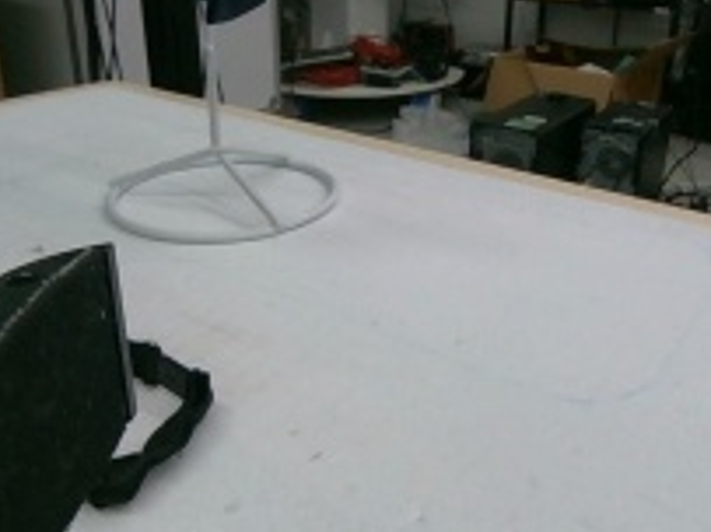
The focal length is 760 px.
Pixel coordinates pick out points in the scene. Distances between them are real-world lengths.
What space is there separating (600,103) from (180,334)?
7.807ft

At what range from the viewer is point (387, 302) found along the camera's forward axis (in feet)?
1.135

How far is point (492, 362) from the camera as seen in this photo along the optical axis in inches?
11.84

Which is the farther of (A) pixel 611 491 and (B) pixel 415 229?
(B) pixel 415 229

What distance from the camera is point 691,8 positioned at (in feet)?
9.064

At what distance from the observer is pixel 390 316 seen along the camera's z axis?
33.5cm

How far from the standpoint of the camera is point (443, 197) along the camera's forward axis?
18.23 inches

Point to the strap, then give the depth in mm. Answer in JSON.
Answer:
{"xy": [155, 428], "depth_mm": 267}

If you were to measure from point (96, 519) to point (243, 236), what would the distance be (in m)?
0.201

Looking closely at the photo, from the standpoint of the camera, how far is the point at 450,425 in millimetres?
265

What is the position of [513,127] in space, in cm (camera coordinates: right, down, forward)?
(35.4, -30.9, 167.1)

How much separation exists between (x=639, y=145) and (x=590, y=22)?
1642 mm

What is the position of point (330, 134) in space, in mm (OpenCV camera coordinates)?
(-18, -102, 591)

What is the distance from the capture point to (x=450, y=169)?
0.512 meters

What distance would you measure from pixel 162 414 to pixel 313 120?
2.908 m

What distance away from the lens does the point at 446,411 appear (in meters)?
0.272

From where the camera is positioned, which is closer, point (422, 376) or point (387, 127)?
point (422, 376)

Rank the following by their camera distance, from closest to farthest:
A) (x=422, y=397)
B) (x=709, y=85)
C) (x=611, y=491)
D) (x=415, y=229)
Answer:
1. (x=611, y=491)
2. (x=422, y=397)
3. (x=415, y=229)
4. (x=709, y=85)
